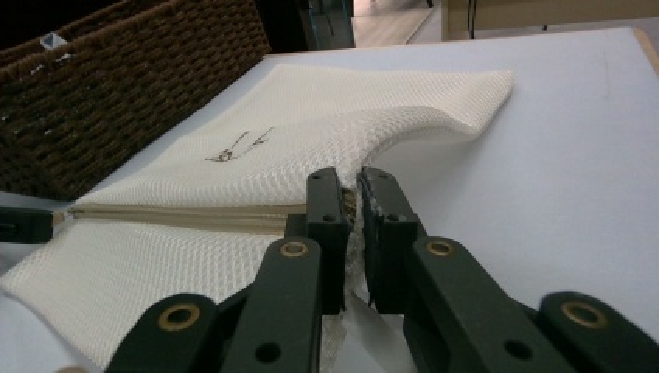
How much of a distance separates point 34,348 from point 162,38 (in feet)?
1.06

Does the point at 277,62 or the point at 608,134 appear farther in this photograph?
the point at 277,62

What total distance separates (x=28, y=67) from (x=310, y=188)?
1.072 ft

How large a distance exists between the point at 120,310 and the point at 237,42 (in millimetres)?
400

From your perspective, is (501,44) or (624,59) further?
(501,44)

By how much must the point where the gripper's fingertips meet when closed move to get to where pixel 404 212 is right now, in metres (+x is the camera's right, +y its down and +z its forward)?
(0.009, 0.000, -0.031)

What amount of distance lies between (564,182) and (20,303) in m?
0.37

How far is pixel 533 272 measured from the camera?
17.0 centimetres

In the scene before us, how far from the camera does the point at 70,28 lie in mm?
495

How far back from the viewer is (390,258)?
0.261 ft

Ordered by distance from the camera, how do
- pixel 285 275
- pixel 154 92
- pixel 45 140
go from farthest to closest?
pixel 154 92
pixel 45 140
pixel 285 275

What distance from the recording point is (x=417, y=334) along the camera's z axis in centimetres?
7.3

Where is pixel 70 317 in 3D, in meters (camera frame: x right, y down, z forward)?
(-0.157, 0.080, 0.204)

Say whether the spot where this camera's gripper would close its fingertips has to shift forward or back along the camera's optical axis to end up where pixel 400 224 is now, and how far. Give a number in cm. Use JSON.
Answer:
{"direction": "back", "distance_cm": 3.5}

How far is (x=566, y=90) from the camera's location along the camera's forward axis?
0.939 ft

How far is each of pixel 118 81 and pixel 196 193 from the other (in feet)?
0.75

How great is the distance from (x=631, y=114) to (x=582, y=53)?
0.389 ft

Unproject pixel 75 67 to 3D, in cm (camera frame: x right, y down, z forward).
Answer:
(-23.6, -11.1, 31.3)

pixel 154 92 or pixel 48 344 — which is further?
pixel 154 92

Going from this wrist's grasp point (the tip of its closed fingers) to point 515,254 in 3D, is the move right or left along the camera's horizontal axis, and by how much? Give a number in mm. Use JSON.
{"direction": "right", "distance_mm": 91}

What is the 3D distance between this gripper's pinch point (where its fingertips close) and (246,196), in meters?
0.08

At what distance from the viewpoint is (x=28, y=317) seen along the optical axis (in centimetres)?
22.0

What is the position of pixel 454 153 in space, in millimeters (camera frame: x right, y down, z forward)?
(94, -25, 252)

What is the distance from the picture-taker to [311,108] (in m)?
0.36

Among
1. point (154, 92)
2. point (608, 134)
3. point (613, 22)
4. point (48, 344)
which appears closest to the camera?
point (48, 344)

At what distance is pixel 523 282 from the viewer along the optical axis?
0.17m

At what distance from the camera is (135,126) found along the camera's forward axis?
36.9cm
